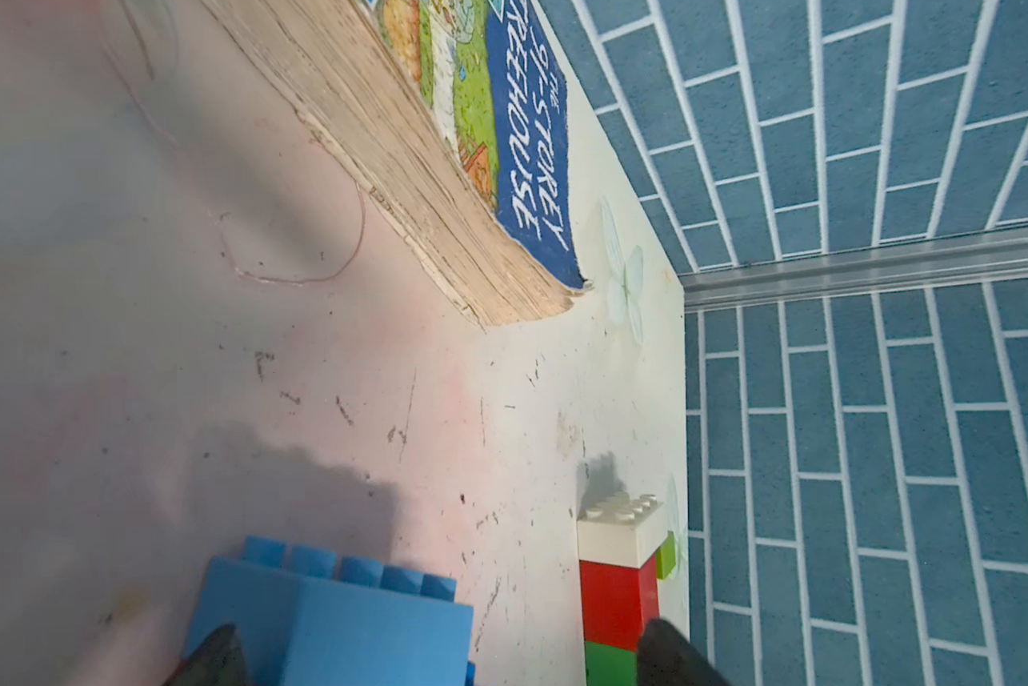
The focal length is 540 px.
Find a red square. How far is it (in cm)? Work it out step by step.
Pixel: (621, 604)
Endpoints: (582, 607), (658, 602)
Size in the image = √((658 - 582)² + (607 - 602)²) = 76 px
Real size ≈ 3.8 cm
Distance from the camera = focal length · real size / size in the image = 540 · 3.8 / 76 = 27.0 cm
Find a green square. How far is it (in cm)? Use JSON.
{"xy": [610, 664], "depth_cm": 26.9}
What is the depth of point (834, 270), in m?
0.569
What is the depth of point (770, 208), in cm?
51.3
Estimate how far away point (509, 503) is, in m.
0.227
